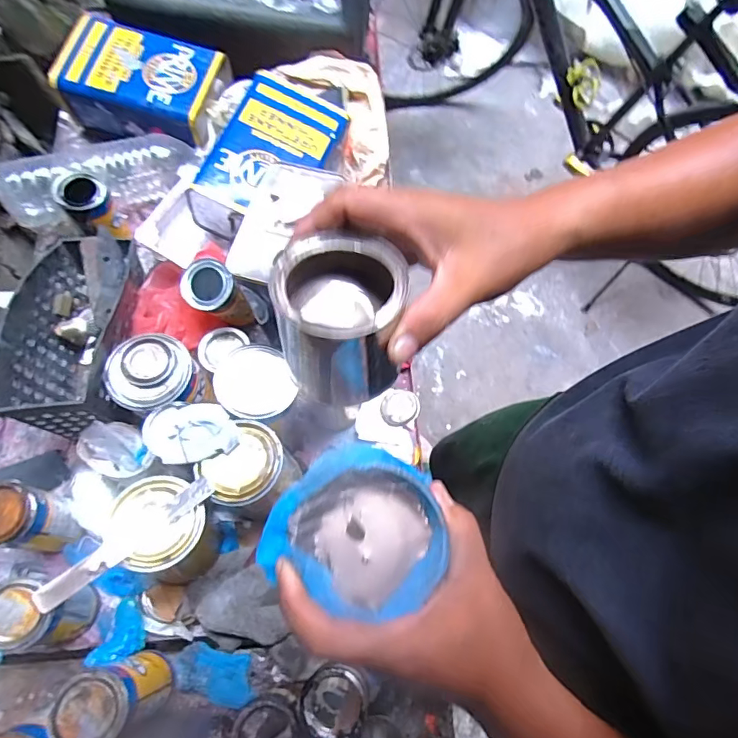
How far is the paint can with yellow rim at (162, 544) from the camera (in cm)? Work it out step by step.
Edges: (110, 528), (216, 528)
Real size ≈ 13.1 cm
Apparent size = 216 - 110 = 106 px
Focal length ≈ 480 px
Distance from the camera = focal length × real size / apparent size = 480 × 13.1 / 106 = 59.3 cm
